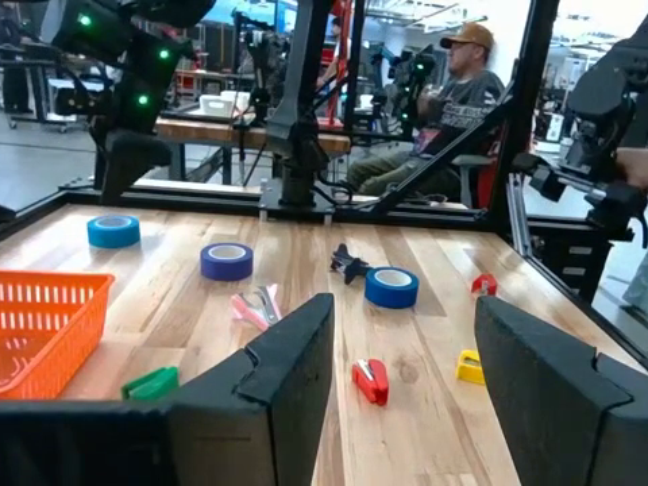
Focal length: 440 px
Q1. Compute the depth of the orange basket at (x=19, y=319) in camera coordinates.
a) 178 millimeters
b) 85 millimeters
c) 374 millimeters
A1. c)

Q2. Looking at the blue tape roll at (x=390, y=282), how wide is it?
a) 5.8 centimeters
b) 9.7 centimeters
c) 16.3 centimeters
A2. a)

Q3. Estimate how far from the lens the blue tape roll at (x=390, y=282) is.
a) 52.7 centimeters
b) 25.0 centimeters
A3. a)

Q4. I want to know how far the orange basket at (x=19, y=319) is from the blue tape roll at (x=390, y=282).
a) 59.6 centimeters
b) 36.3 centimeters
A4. b)

